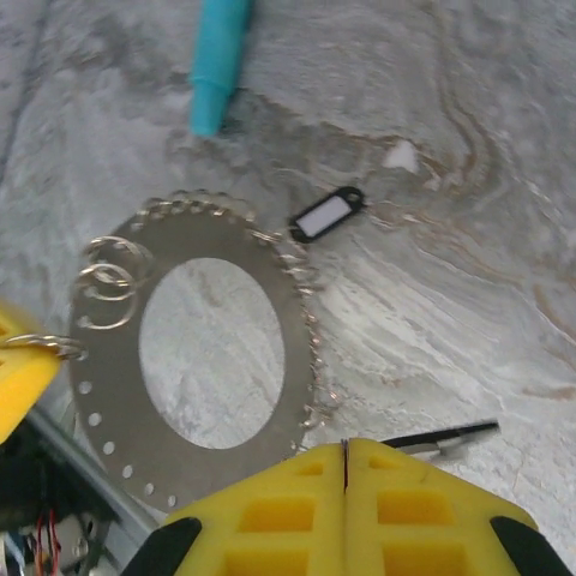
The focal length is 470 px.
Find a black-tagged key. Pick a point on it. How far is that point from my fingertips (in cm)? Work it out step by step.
Where the fingertips would meet: at (345, 465), depth ≈ 9.3 cm
Black-tagged key: at (327, 215), depth ≈ 28.6 cm
Forward = object depth - fingertip depth = 28.6 - 9.3 = 19.3 cm
Right of the fingertips ≈ -0.9 cm
Down from the fingertips ≈ -8.0 cm
Distance = √(forward² + right² + down²) = √(19.3² + (-0.9)² + (-8.0)²) = 20.9 cm
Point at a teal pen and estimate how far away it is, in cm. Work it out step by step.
Position in the image: (222, 29)
Opposite edges: (194, 62), (238, 70)
Size in the image = √((238 - 194)² + (70 - 62)²) = 45 px
True size ≈ 3.1 cm
Distance from the camera = focal length · true size / size in the image = 470 · 3.1 / 45 = 32.4 cm
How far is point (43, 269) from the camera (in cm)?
47.7
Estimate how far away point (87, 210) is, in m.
0.45
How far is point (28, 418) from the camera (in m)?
0.46
